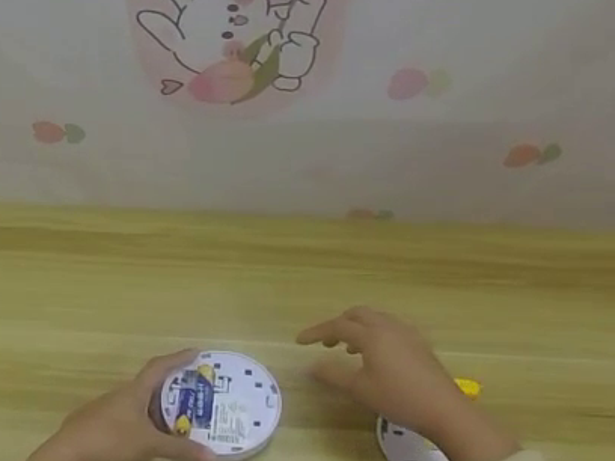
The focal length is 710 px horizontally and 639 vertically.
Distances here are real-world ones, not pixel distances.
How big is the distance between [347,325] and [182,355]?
0.463 feet

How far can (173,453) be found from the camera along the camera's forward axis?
526 mm

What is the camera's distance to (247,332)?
2.153 feet

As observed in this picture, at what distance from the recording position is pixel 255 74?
603 millimetres

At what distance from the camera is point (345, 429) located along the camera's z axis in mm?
614

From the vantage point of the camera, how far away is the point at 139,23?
0.548 meters

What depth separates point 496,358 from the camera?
2.272ft

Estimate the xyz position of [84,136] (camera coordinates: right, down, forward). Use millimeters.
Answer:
(-209, -100, 647)

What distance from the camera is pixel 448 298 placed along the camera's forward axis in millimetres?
726

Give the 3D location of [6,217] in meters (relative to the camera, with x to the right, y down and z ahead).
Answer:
(-0.317, -0.015, 0.706)

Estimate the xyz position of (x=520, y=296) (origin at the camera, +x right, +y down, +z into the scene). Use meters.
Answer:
(0.194, 0.070, 0.741)

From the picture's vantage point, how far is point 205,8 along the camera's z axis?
547 millimetres

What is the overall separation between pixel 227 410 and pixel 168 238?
0.771 feet

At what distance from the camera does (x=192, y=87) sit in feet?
1.980
